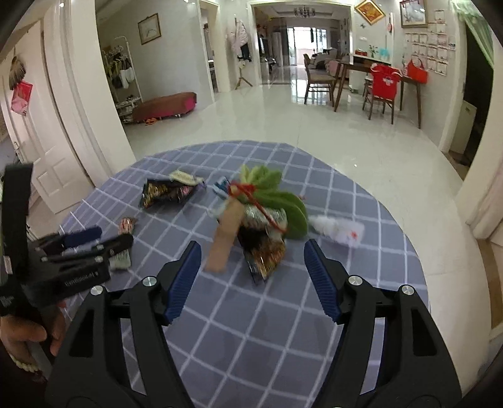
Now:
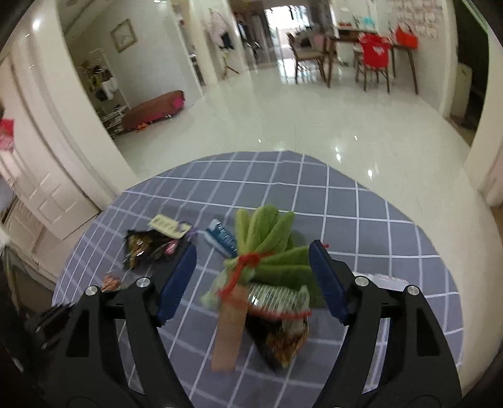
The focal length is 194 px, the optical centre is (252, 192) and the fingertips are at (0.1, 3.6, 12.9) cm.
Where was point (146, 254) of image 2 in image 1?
[162, 195]
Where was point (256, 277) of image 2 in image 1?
[250, 201]
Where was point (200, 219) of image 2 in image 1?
[209, 178]
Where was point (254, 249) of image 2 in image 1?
[252, 183]
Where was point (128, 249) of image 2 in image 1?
[146, 192]
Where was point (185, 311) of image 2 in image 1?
[188, 235]
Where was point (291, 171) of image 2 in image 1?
[284, 156]
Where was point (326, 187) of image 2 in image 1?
[309, 167]
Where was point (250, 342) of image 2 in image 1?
[236, 260]
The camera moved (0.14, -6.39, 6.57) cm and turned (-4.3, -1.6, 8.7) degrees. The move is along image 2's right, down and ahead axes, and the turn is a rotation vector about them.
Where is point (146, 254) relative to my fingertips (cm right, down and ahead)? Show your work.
In image 1: (162, 195)
Lens distortion: too large to triangulate
Estimated depth ~ 18.3 cm
Right of the camera ~ -11.7 cm
Down from the camera ~ 6.8 cm
Offset = (right, down, depth) - fingertips = (-11.7, 6.8, 18.3) - (0.1, 3.6, 12.9) = (-11.8, 3.2, 5.4) cm
Between the fingers? no
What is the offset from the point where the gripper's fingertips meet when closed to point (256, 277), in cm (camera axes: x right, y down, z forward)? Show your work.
In image 1: (250, 201)
Lens distortion: small
Without the rotation = (250, 201) rotated by (4.3, 1.6, -8.7) degrees = (256, 186)
Parallax in y = 186 - 277 = -91 px
Pixels from centre = 186 - 192 = -6 px
Depth = (focal length * move down - pixels from centre * move ahead) / parallax = (194 * (-6.39) - (-6) * 6.57) / (-91) = (-1239.66 - (-39.42)) / (-91) = -1200.24 / (-91) = 13.2 cm
Right of the camera ~ 0.3 cm
Down from the camera ~ 6.2 cm
Offset = (right, down, depth) - fingertips = (0.3, 6.2, 13.2) - (0.1, 3.6, 12.9) = (0.2, 2.6, 0.3) cm
Between the fingers? no
